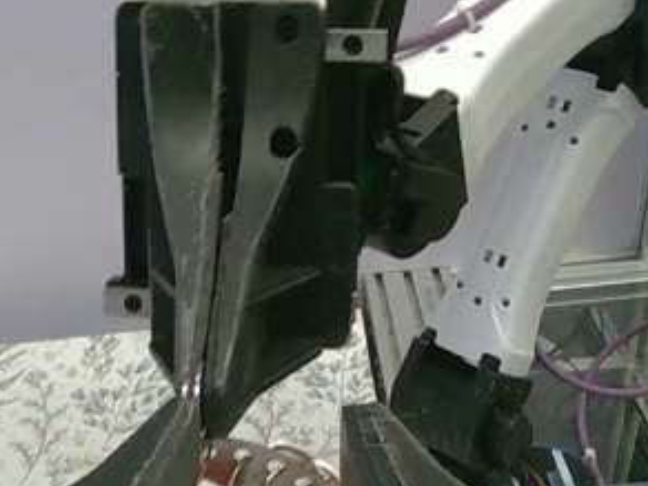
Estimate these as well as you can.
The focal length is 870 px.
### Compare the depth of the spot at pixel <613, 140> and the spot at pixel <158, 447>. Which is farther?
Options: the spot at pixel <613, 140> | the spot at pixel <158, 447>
the spot at pixel <613, 140>

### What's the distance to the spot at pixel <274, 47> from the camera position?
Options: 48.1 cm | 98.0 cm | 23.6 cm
23.6 cm

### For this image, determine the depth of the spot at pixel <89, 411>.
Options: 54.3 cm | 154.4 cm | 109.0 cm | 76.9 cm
76.9 cm

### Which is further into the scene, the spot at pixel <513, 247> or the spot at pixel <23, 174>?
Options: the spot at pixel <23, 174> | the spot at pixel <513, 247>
the spot at pixel <23, 174>

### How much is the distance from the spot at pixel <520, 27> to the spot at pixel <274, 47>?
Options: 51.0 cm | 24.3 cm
24.3 cm

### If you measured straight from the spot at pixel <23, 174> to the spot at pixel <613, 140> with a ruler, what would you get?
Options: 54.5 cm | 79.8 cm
54.5 cm

